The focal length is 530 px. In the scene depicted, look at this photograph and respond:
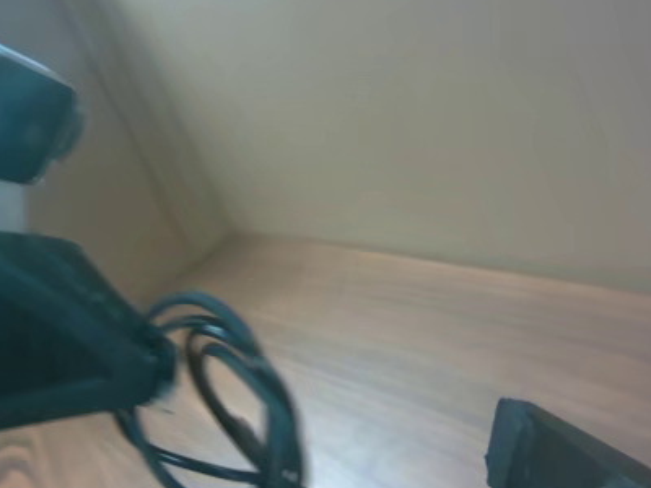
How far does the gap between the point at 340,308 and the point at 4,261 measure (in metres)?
0.657

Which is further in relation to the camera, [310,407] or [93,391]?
[310,407]

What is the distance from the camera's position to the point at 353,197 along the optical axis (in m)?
0.849

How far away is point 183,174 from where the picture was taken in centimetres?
108.0

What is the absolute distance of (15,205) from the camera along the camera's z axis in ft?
0.613

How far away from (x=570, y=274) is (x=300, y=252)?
1.489ft

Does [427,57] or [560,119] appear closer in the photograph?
[560,119]

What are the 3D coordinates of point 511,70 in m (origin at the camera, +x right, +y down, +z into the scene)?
(0.189, -0.179, 0.571)

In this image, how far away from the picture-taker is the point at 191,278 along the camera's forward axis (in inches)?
41.22

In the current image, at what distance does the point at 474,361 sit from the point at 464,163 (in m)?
0.238

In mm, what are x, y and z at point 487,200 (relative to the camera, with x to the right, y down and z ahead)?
(197, -54, 687)

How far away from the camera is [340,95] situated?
28.98 inches

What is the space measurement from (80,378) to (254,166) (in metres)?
0.849

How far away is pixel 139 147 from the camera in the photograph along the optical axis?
3.343ft

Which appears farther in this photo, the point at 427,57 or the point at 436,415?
the point at 427,57

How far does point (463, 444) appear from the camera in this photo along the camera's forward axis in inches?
20.78

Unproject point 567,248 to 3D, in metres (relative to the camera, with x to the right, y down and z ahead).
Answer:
(0.277, 0.004, 0.658)

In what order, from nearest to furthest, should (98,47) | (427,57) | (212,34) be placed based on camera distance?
1. (427,57)
2. (212,34)
3. (98,47)

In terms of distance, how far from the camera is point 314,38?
70.6cm

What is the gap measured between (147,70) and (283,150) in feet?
1.182

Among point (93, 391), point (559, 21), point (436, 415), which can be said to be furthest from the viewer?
point (436, 415)

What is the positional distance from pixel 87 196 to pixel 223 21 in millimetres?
425

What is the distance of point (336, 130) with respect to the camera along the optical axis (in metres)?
0.784
